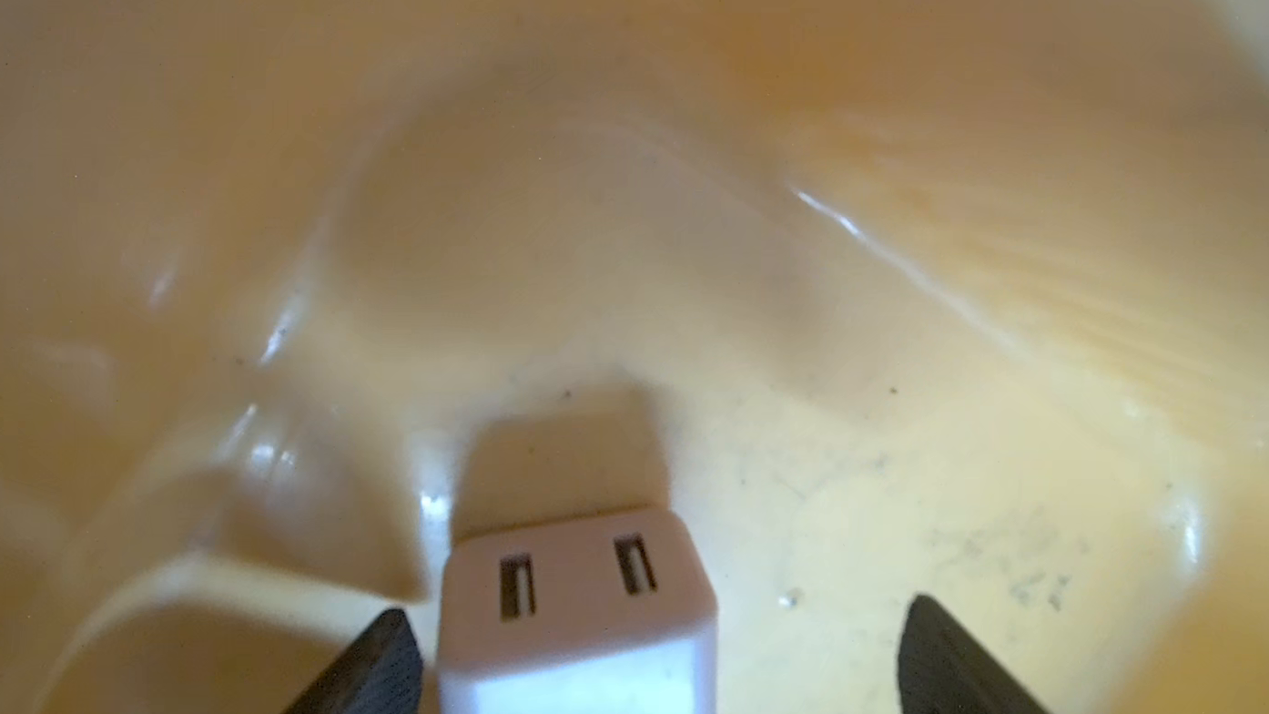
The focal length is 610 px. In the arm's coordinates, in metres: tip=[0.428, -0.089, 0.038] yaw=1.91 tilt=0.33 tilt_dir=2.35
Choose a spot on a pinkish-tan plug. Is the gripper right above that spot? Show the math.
Pinkish-tan plug: pixel (574, 667)
Spot straight below the gripper: (661, 621)
Error right in the picture ≈ -0.015 m
Error up in the picture ≈ 0.006 m (as if seen from straight overhead; perspective puts the point's pixel below the landing spot)
Picture right, in the arm's axes = (cos(yaw), sin(yaw)) = (cos(1.91), sin(1.91)) = (-0.333, 0.943)
Picture up, in the arm's axes = (-sin(yaw), cos(yaw)) = (-0.943, -0.333)
Move = error right × picture right + error up × picture up = -0.015 × (-0.333, 0.943) + 0.006 × (-0.943, -0.333) = (-0.001, -0.016) m
Goal = tip + move = (0.428, -0.089) + (-0.001, -0.016) = (0.427, -0.105) m
Length of the move = √((-0.001)² + (-0.016)²) = 0.016 m
Lined up (within 0.02 m)? 0.016 < 0.02, so yes
